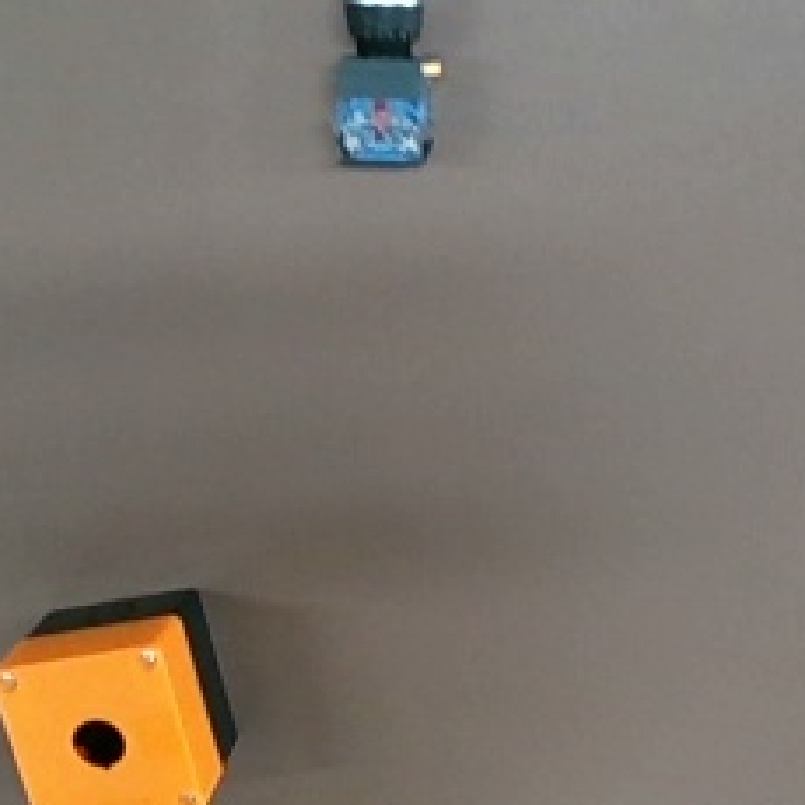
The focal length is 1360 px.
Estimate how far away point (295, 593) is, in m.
0.600
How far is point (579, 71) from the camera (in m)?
0.539
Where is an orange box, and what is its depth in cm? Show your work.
Pixel: (110, 691)
Endpoints: (8, 734), (222, 697)
Size in the image = sqrt((222 - 8)**2 + (734 - 697)**2) = 217 px
True size ~ 8.6 cm
Distance = focal length * true size / size in the image = 1360 * 8.6 / 217 = 53.9 cm
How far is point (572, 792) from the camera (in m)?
0.630
